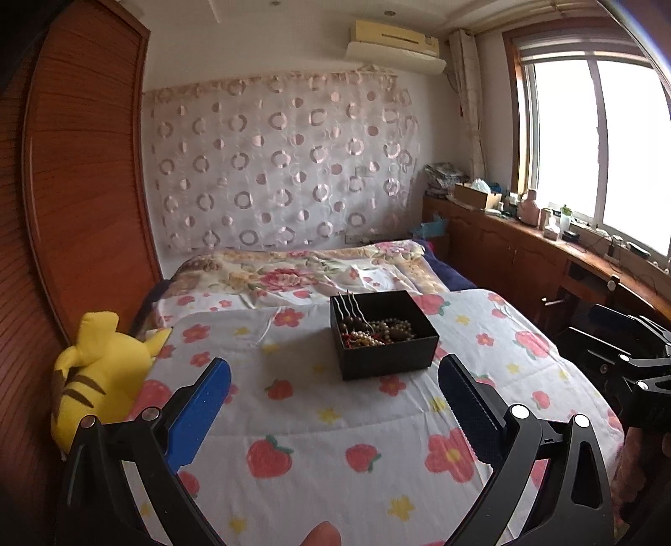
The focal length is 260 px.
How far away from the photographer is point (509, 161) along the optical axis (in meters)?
1.540

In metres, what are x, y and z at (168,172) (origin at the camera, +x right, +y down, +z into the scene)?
(-1.362, -0.923, 1.637)

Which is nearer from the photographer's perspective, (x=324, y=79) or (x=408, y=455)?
(x=408, y=455)

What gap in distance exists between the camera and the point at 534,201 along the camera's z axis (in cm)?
125.2

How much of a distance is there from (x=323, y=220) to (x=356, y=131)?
2.686 feet

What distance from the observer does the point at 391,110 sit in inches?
70.58

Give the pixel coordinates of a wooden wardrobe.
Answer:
[84,189]

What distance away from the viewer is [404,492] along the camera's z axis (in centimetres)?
18.1

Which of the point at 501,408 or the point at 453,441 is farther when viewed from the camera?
the point at 453,441

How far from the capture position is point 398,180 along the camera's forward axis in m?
2.086

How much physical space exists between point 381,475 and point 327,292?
2.878ft

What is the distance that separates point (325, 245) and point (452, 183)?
125.3 centimetres

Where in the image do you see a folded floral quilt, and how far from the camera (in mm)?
[315, 269], 1292 mm

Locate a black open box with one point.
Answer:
[384,336]

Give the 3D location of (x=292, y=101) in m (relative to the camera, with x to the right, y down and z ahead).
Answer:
(-0.332, -1.452, 1.631)

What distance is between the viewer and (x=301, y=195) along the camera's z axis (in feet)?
6.606

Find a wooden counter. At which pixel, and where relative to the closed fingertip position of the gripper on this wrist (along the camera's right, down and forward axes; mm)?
(545, 252), offset (1155, -218, 926)

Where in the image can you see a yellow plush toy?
(97, 378)

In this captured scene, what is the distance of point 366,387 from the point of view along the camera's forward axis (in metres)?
0.311

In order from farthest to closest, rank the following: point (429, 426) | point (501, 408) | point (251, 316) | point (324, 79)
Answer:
point (324, 79) > point (251, 316) > point (429, 426) > point (501, 408)

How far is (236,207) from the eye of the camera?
192.7cm

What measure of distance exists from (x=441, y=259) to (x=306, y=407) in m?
1.938
